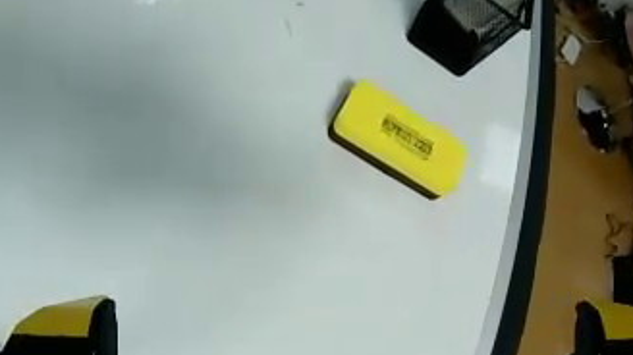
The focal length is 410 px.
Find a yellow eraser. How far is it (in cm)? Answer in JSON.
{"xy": [377, 126], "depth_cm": 30.9}
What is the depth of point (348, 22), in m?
0.369
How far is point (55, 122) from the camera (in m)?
0.237
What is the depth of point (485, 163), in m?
0.366
